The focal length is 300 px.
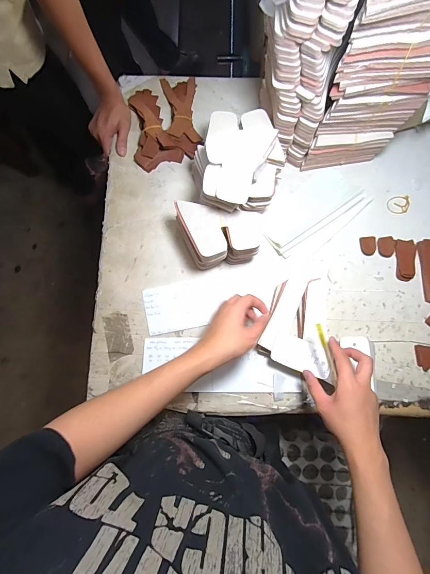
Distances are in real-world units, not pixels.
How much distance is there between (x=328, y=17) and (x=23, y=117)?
1.50 meters

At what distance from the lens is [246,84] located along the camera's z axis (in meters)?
0.69

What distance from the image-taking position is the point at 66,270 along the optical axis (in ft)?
5.17

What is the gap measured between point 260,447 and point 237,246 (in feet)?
1.03

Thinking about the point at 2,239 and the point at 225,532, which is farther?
the point at 2,239

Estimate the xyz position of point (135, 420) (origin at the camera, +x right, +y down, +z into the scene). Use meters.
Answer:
(-0.097, 0.163, 0.369)

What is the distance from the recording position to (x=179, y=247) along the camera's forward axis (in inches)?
24.10

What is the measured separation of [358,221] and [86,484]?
2.020 feet

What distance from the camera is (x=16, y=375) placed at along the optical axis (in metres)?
1.47

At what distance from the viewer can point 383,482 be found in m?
0.39

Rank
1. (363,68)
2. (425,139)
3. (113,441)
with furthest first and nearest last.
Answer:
(425,139)
(363,68)
(113,441)

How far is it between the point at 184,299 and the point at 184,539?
1.285ft

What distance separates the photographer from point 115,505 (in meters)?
0.25

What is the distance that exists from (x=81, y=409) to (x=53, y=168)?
5.010 ft

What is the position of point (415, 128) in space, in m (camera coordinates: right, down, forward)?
(0.438, -0.346, 0.660)

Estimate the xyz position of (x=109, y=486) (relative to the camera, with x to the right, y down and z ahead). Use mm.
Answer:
(-93, 176, 267)

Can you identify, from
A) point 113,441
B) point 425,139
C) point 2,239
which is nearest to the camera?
point 113,441

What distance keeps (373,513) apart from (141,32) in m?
1.84

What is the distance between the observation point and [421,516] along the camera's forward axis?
1270 mm

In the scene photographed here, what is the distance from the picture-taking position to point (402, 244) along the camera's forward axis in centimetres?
61.1

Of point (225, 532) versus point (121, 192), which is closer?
point (225, 532)

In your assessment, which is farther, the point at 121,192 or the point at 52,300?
the point at 52,300

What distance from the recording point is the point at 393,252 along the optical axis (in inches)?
23.91
